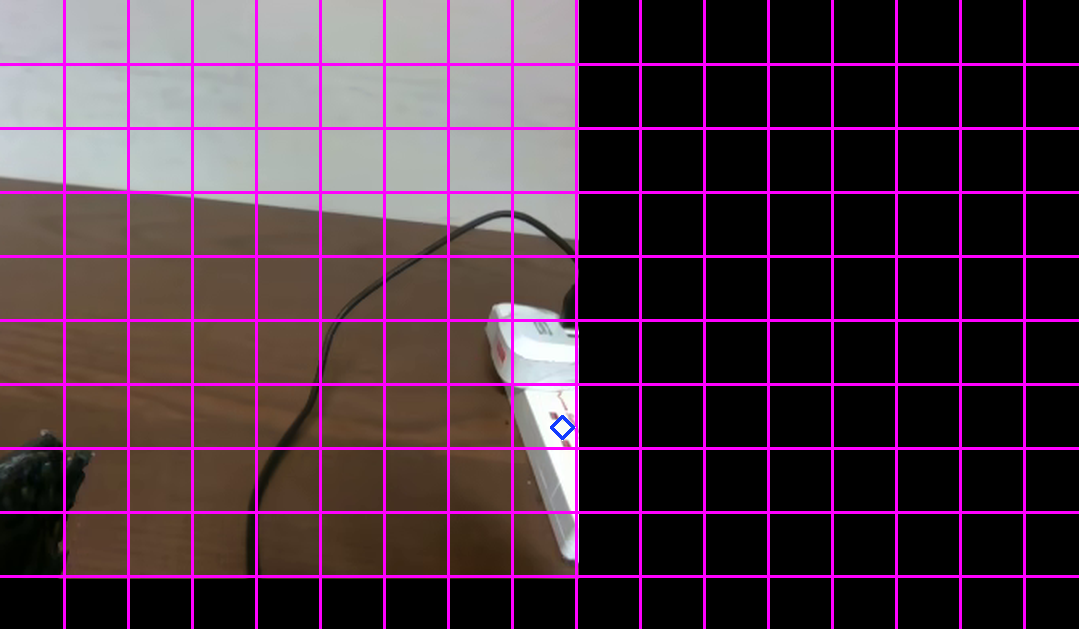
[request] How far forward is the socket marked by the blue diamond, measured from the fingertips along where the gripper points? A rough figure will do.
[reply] 173 mm
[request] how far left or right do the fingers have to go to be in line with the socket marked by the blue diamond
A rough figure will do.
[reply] Right 144 mm
